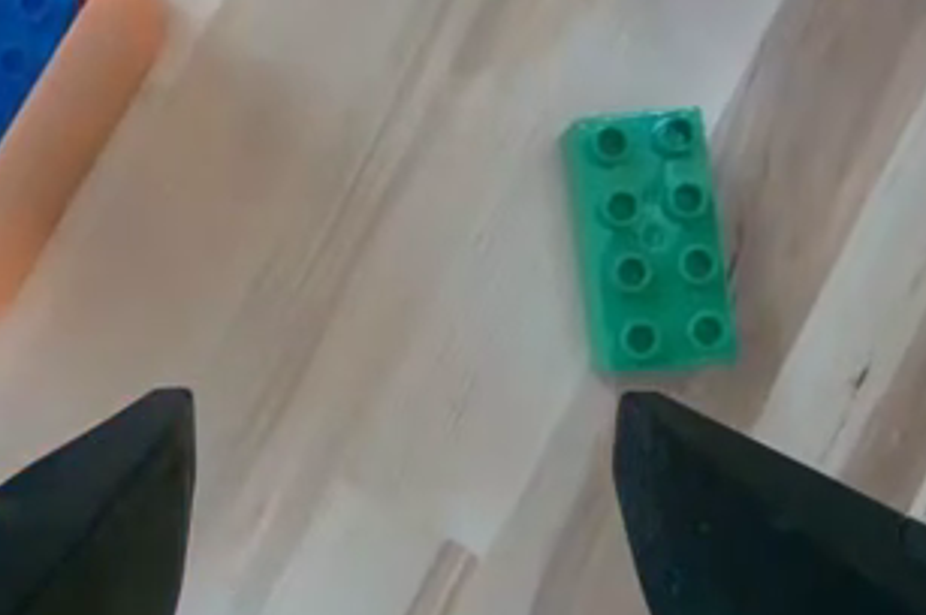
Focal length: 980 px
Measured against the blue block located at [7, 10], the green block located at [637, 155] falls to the right in the image.
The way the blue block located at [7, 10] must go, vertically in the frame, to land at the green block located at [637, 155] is down.
